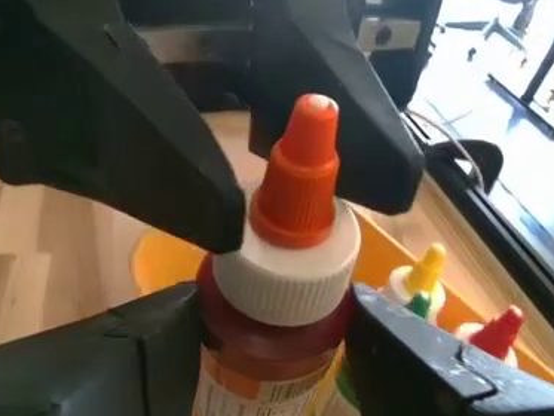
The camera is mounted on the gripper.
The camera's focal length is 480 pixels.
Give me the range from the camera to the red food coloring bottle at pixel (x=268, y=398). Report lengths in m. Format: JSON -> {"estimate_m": 0.099}
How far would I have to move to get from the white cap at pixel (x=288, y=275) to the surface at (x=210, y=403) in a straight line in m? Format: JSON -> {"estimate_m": 0.045}
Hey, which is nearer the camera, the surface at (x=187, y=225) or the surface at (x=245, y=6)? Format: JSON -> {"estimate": "surface at (x=187, y=225)"}
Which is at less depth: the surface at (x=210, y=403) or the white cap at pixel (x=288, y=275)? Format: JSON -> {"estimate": "white cap at pixel (x=288, y=275)"}
